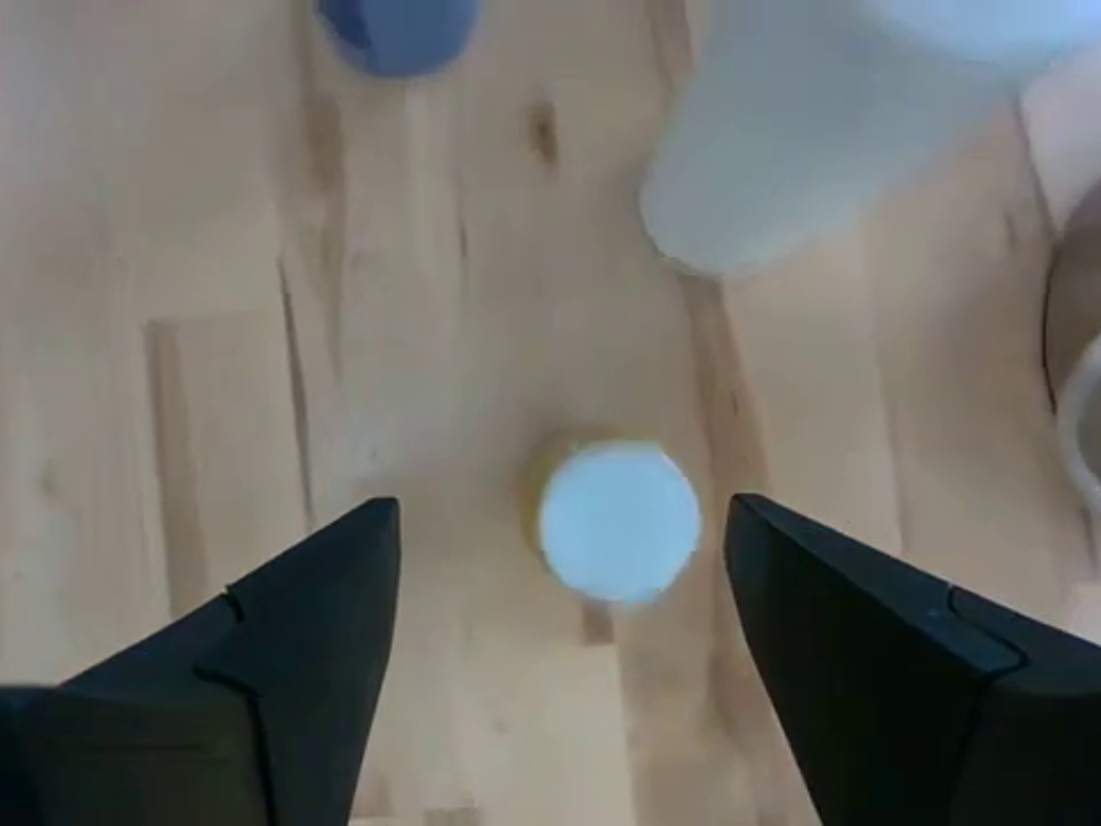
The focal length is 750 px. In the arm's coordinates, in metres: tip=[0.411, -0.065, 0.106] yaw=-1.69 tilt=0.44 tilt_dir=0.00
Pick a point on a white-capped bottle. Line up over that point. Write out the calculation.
White-capped bottle: pixel (618, 521)
Spot straight below the gripper: (580, 527)
Error right in the image ≈ 0.007 m
Error up in the image ≈ 0.002 m
Image right, in the arm's axes = (cos(yaw), sin(yaw)) = (cos(-1.69), sin(-1.69)) = (-0.119, -0.993)
Image up, in the arm's axes = (-sin(yaw), cos(yaw)) = (0.993, -0.119)
Move = error right × image right + error up × image up = 0.007 × (-0.119, -0.993) + 0.002 × (0.993, -0.119) = (0.001, -0.007) m
Target = tip + move = (0.411, -0.065) + (0.001, -0.007) = (0.412, -0.072) m
Distance to move = √(0.001² + (-0.007)²) = 0.007 m
Lined up already (within 0.02 m)? 0.007 < 0.02, so yes
